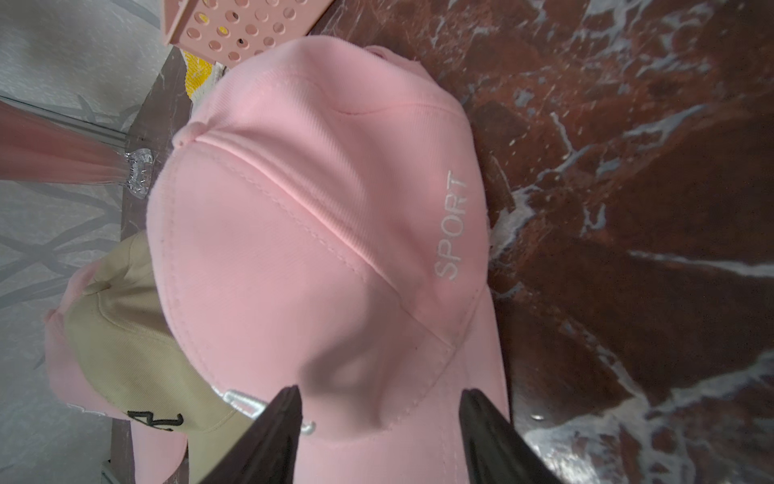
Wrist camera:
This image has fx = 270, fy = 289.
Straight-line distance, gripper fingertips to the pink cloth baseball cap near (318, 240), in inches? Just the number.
2.2
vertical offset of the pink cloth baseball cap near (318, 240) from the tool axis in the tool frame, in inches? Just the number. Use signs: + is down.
-1.8
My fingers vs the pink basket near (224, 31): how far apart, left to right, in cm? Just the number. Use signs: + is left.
12.7
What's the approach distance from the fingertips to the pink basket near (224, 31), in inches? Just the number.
8.1
